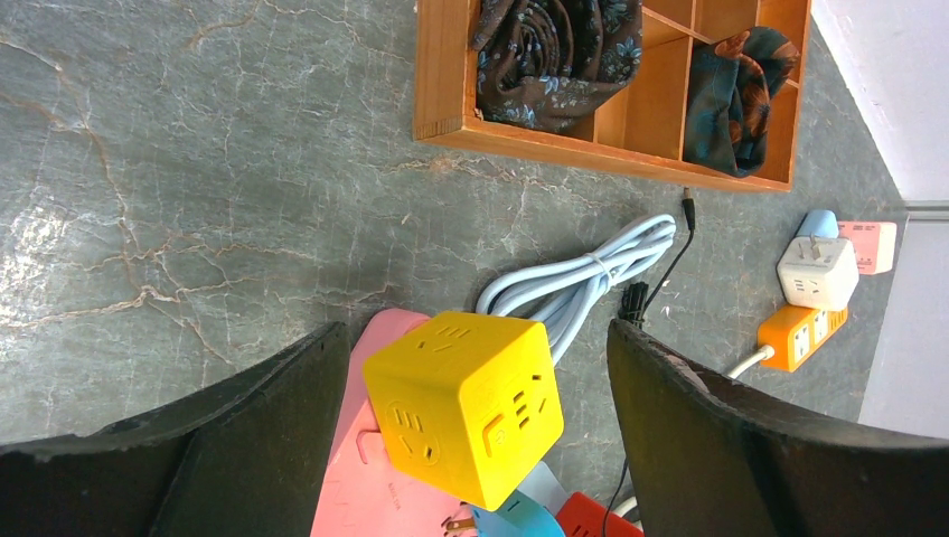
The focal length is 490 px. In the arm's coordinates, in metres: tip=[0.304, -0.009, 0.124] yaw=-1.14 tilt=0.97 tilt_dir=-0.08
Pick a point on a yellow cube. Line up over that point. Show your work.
Yellow cube: pixel (459, 380)
Where the gripper would land: (344, 292)
Gap right in the picture ≈ 0.010 m
Gap up in the picture ≈ -0.024 m
Picture right, in the arm's axes = (cos(yaw), sin(yaw)) = (cos(-1.14), sin(-1.14)) = (0.418, -0.909)
Picture up, in the arm's axes = (-sin(yaw), cos(yaw)) = (0.909, 0.418)
Move = gap right * picture right + gap up * picture up = 0.010 * (0.418, -0.909) + (-0.024) * (0.909, 0.418) = (-0.018, -0.019) m
Target = tip + move = (0.304, -0.009) + (-0.018, -0.019) = (0.286, -0.028) m
Length of the move = sqrt((-0.018)^2 + (-0.019)^2) = 0.026 m
Lined up already (within 0.02 m)? 0.026 >= 0.02, so no
